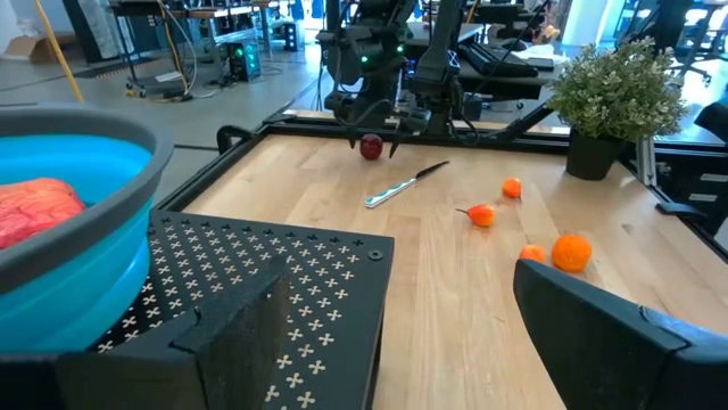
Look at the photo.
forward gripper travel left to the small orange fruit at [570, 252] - 28.0 cm
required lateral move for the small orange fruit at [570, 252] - right
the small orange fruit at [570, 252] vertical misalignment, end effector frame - down: 13.4 cm
